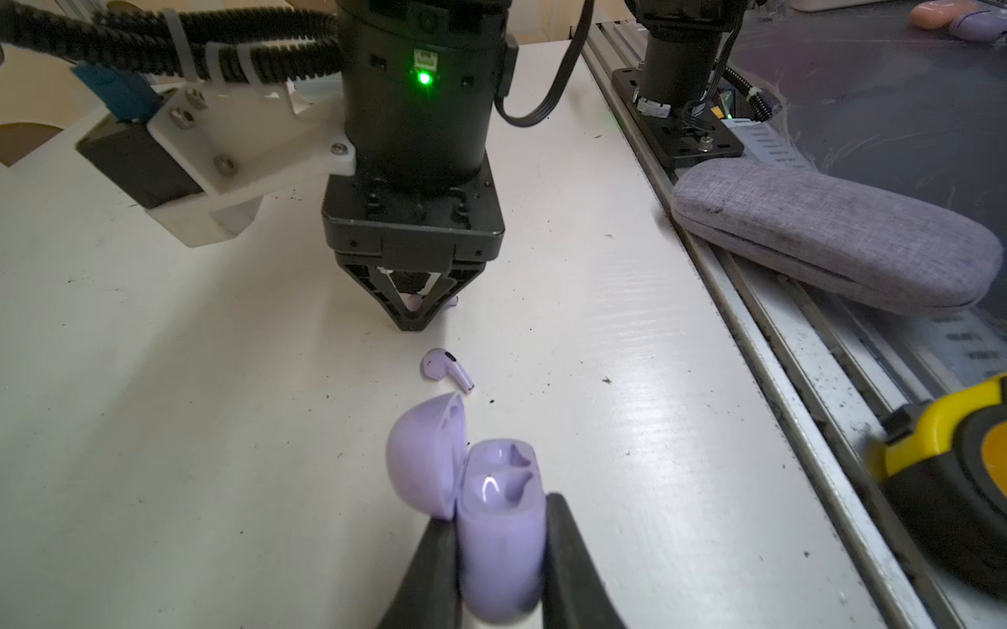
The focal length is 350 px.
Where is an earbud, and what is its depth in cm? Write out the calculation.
Location: (438, 363)
Opposite edges: (422, 358), (468, 375)
Apparent span = √((468 − 422)² + (375 − 358)²) = 49 px
True span ≈ 2.8 cm
Depth = focal length × true span ÷ apparent span = 350 × 2.8 ÷ 49 = 20.0 cm
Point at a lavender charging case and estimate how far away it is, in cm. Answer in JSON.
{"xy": [480, 486], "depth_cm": 8.1}
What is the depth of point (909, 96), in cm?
34.7
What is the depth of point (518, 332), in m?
0.219
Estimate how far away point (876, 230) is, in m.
0.185
